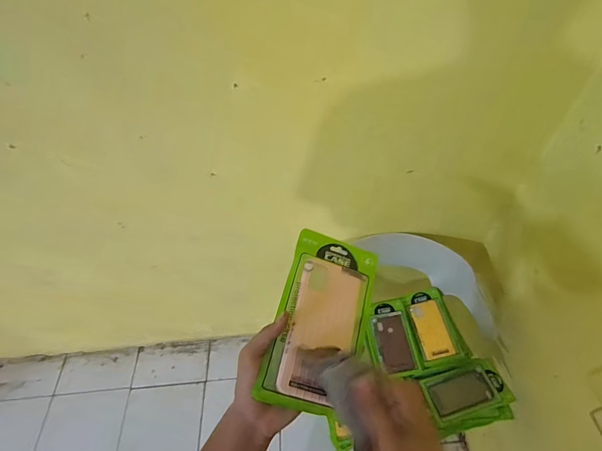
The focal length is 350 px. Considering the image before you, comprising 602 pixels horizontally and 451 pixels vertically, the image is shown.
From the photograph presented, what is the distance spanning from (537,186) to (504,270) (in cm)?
27.2

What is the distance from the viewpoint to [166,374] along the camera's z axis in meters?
1.546

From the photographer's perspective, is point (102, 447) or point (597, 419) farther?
point (102, 447)

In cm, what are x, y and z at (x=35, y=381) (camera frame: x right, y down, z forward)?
(-110.0, 65.4, 156.4)

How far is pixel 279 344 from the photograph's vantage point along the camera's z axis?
1.306 feet

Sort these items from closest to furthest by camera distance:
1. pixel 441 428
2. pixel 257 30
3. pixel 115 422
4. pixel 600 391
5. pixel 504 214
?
pixel 600 391, pixel 441 428, pixel 504 214, pixel 257 30, pixel 115 422

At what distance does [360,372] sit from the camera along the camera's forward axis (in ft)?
0.995

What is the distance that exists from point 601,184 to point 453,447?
3.836 feet

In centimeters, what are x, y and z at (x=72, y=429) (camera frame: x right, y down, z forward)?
(-89.2, 80.7, 146.3)

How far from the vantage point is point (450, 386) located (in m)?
0.868

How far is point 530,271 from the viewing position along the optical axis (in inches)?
32.48

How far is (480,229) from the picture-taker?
96.8cm

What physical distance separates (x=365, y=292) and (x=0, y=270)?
5.259 ft

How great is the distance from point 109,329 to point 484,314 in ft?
4.900

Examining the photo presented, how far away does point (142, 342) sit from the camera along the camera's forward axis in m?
1.600

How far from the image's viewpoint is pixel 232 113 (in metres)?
1.185

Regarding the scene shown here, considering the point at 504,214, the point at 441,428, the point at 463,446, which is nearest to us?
the point at 441,428

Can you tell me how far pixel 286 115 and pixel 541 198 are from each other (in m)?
0.866

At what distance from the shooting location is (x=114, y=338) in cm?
158.6

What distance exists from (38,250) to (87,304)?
29.0 cm

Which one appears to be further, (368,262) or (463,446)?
(463,446)

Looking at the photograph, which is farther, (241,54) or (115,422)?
(115,422)

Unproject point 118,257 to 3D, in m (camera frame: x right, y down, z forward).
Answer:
(-0.680, 0.122, 1.386)
